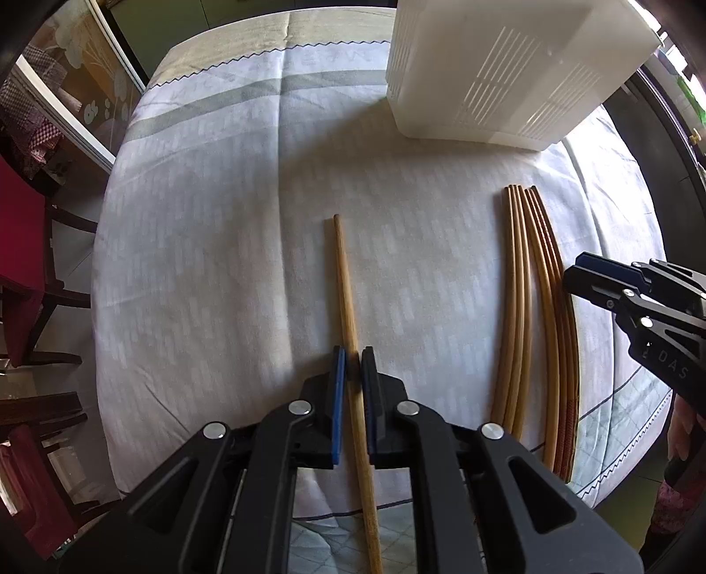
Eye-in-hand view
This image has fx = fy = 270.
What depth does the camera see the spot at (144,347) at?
Roughly 12.2 centimetres
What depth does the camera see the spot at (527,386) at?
Roughly 12.6 centimetres
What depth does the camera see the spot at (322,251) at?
Roughly 13.6 centimetres
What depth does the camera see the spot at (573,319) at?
Roughly 13.4 centimetres
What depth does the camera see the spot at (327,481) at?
Roughly 11.6 centimetres
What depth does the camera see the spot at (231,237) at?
Roughly 13.4 centimetres
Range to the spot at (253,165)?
Roughly 14.2 centimetres
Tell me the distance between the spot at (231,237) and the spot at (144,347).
Roughly 8.4 centimetres
